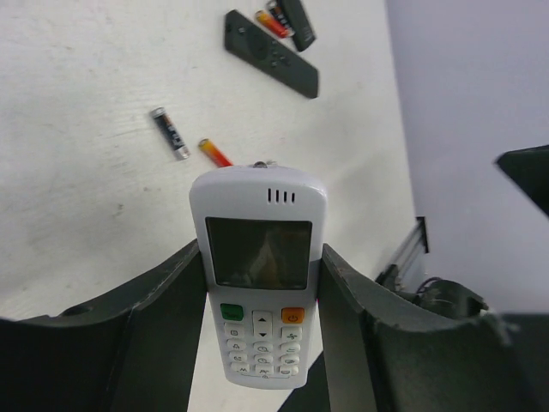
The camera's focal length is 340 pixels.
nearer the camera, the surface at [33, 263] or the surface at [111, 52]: The surface at [33, 263]
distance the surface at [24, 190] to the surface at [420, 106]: 70 centimetres
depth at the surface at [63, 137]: 21 centimetres
